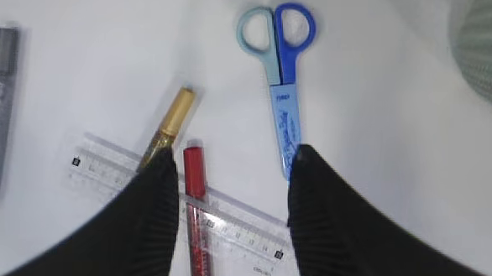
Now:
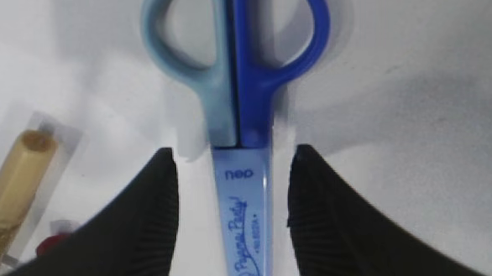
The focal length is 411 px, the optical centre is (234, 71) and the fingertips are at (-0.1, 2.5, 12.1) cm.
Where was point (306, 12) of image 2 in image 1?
[305, 22]
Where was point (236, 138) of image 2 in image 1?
[280, 80]
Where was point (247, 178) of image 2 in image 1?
[286, 99]
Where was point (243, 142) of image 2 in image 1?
[283, 81]
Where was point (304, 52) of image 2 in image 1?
[306, 39]
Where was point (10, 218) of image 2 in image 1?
[174, 131]
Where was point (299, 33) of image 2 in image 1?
[304, 29]
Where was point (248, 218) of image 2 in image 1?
[288, 121]
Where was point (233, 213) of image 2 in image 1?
[281, 118]
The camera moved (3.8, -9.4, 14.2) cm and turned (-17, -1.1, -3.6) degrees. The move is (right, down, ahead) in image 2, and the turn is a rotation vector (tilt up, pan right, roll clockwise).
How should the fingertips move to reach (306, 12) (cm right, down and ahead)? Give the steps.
Same point in image 1: (305, 22)
Lens distortion: small
Corrected for the turn = (305, 22) rotated by (17, 1.1, 3.6) degrees = (327, -105)
Parallax in y = -105 - 12 = -117 px
Pixels from centre = -105 - 71 = -176 px
Depth = (focal length * move down - pixels from centre * move ahead) / parallax = (411 * (-9.4) - (-176) * 14.2) / (-117) = (-3863.4 - (-2499.2)) / (-117) = -1364.2 / (-117) = 11.7 cm
Right of the camera = (x - centre x) * depth / focal length = (306 - 234) * 11.7 / 411 = 2.0 cm
Down from the camera = (y - centre y) * depth / focal length = (12 - 71) * 11.7 / 411 = -1.7 cm
Offset = (right, down, depth) - fingertips = (2.0, -1.7, 11.7) - (-0.1, 2.5, 12.1) = (2.1, -4.2, -0.4) cm
Between the fingers? no
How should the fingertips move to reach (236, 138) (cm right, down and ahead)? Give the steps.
Same point in image 1: (280, 80)
Lens distortion: small
Corrected for the turn = (280, 80) rotated by (17, 1.1, 3.6) degrees = (293, -42)
Parallax in y = -42 - 138 = -180 px
Pixels from centre = -42 - 71 = -113 px
Depth = (focal length * move down - pixels from centre * move ahead) / parallax = (411 * (-9.4) - (-113) * 14.2) / (-180) = (-3863.4 - (-1604.6)) / (-180) = -2258.8 / (-180) = 12.5 cm
Right of the camera = (x - centre x) * depth / focal length = (236 - 234) * 12.5 / 411 = 0.1 cm
Down from the camera = (y - centre y) * depth / focal length = (138 - 71) * 12.5 / 411 = 2.0 cm
Offset = (right, down, depth) - fingertips = (0.1, 2.0, 12.5) - (-0.1, 2.5, 12.1) = (0.2, -0.5, 0.4) cm
Between the fingers? maybe
